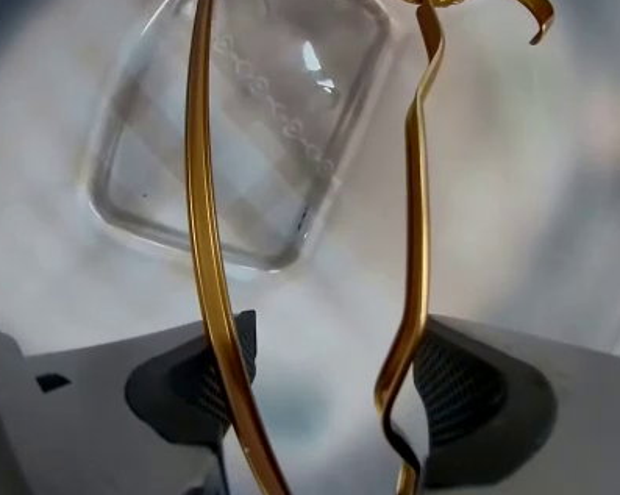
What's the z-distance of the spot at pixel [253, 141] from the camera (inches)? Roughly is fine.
About 7 inches.
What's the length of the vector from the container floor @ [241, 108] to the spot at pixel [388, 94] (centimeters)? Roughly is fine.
About 15 centimeters.
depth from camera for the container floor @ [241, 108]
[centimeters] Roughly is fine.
About 17 centimeters.
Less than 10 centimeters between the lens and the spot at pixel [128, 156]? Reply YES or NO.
NO.
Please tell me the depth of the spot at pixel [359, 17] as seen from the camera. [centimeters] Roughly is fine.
About 16 centimeters.
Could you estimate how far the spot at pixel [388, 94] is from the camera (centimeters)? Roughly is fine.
About 20 centimeters.
